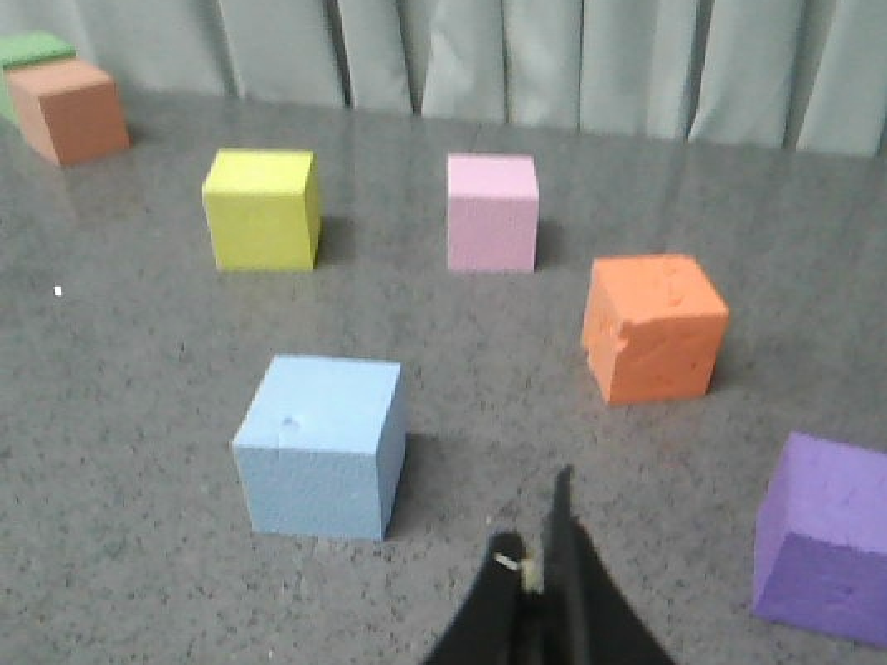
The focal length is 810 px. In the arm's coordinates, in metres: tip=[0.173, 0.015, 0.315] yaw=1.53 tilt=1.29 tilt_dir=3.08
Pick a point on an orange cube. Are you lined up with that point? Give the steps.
Orange cube: pixel (657, 317)
Where the gripper would land if it went straight down: below the image
Offset right in the image ≈ 0.069 m
Offset up in the image ≈ 0.281 m
Image right, in the arm's axes = (cos(yaw), sin(yaw)) = (cos(1.53), sin(1.53)) = (0.041, 0.999)
Image up, in the arm's axes = (-sin(yaw), cos(yaw)) = (-0.999, 0.041)
Move = offset right · image right + offset up · image up = 0.069 · (0.041, 0.999) + 0.281 · (-0.999, 0.041) = (-0.278, 0.080) m
New position = tip + move = (0.173, 0.015) + (-0.278, 0.080) = (-0.105, 0.095) m
Length of the move = √((-0.278)² + 0.080²) = 0.289 m
Lined up (within 0.02 m)? 0.289 ≥ 0.02, so no
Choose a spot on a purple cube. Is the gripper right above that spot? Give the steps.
Purple cube: pixel (846, 529)
Where the gripper would land if it went straight down: below the image
Offset right in the image ≈ 0.125 m
Offset up in the image ≈ 0.145 m
Image right, in the arm's axes = (cos(yaw), sin(yaw)) = (cos(1.53), sin(1.53)) = (0.041, 0.999)
Image up, in the arm's axes = (-sin(yaw), cos(yaw)) = (-0.999, 0.041)
Move = offset right · image right + offset up · image up = 0.125 · (0.041, 0.999) + 0.145 · (-0.999, 0.041) = (-0.140, 0.131) m
New position = tip + move = (0.173, 0.015) + (-0.140, 0.131) = (0.033, 0.146) m
Length of the move = √((-0.140)² + 0.131²) = 0.192 m
Lined up (within 0.02 m)? 0.192 ≥ 0.02, so no
